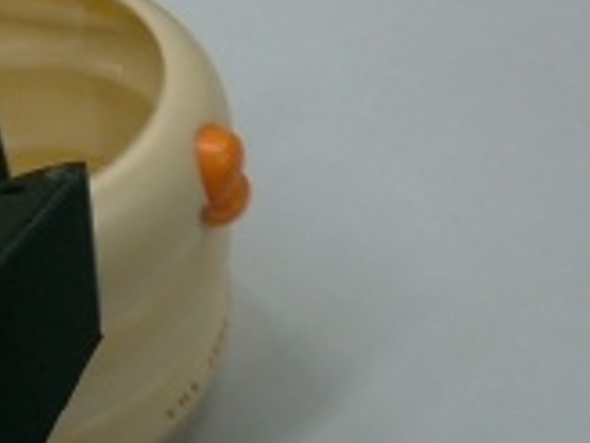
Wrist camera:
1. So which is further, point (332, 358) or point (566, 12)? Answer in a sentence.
I think point (566, 12).
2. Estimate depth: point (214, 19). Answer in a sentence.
Point (214, 19) sits about 0.336 m away.
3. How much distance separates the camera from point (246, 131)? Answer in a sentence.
I'd estimate 0.293 m.
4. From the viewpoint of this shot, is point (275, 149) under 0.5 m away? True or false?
True.
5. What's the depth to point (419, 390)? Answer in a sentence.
Its depth is about 0.231 m.
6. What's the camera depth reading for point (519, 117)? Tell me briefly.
About 0.309 m from the camera.
